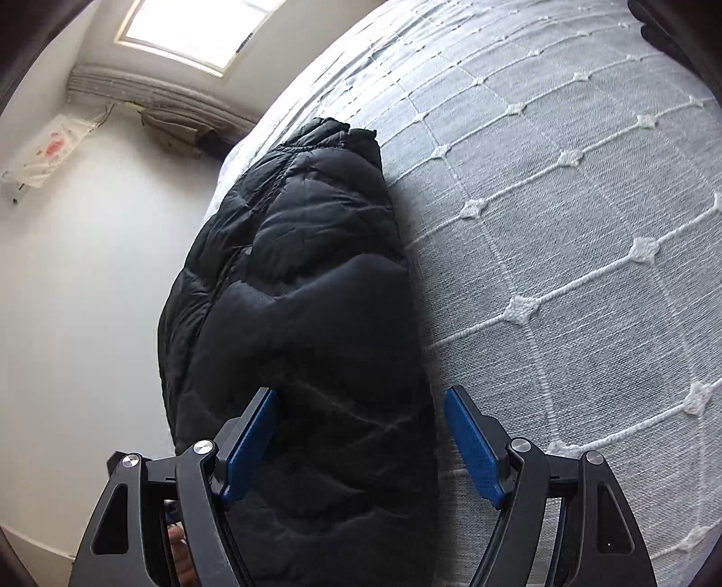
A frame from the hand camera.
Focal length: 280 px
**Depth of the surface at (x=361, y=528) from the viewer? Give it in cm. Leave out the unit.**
9.3

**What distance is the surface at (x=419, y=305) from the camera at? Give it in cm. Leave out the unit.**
16.4

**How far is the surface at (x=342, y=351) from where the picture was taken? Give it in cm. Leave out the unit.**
11.6

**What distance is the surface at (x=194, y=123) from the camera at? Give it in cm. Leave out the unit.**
153.5

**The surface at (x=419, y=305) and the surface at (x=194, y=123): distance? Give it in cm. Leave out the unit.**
246.5

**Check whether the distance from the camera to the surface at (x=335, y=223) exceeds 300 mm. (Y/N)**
N.

